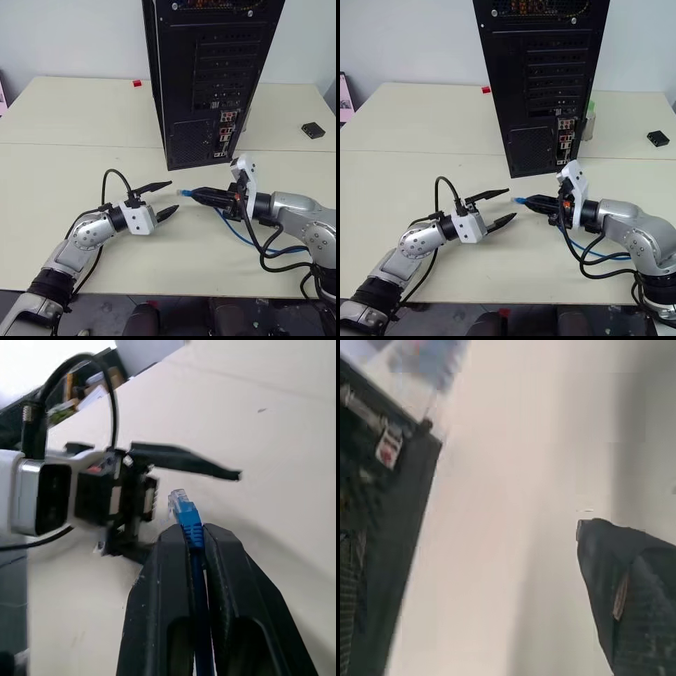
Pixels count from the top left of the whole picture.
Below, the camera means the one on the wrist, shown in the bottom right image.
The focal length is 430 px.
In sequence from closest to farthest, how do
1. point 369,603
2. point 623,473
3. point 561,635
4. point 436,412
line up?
point 561,635 < point 623,473 < point 369,603 < point 436,412

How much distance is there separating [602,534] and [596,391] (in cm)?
15.0

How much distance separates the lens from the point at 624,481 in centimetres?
18.3

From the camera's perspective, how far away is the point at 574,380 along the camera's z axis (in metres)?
0.244

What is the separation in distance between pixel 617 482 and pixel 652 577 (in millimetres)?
115

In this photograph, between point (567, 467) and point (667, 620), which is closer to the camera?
point (667, 620)

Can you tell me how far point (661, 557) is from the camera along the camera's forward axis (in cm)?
7.8

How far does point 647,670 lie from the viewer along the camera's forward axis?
0.248 feet

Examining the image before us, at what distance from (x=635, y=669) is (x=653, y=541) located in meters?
0.023

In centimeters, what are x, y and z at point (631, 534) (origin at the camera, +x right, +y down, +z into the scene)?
(2.3, 0.5, 8.8)

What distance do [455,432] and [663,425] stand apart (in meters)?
0.163

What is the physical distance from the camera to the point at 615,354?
23.3 centimetres

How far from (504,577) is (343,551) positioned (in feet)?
0.378

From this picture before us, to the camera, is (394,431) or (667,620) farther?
(394,431)

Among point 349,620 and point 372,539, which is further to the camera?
point 372,539

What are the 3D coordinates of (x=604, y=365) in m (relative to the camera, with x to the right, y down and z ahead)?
(0.050, -0.075, 0.233)

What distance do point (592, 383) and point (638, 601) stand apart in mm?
176

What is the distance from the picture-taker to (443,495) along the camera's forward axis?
0.900ft

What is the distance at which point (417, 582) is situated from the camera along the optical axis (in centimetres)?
23.7

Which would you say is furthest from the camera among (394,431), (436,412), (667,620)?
(436,412)

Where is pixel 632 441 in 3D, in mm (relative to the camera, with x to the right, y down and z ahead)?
(52, -28, 192)

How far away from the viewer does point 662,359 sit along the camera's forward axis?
0.209 m

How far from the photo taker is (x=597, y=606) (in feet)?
0.313
